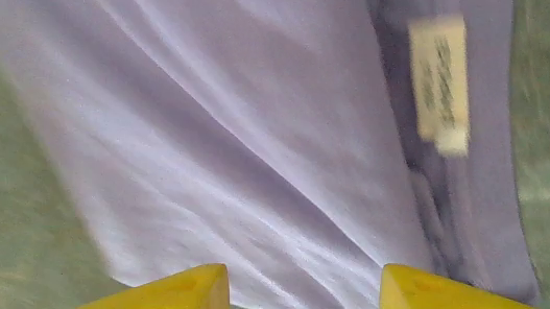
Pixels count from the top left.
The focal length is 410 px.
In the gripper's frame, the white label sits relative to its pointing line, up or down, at 26 mm up.
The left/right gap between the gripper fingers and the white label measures 44 mm right.
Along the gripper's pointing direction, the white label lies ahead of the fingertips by 59 mm.
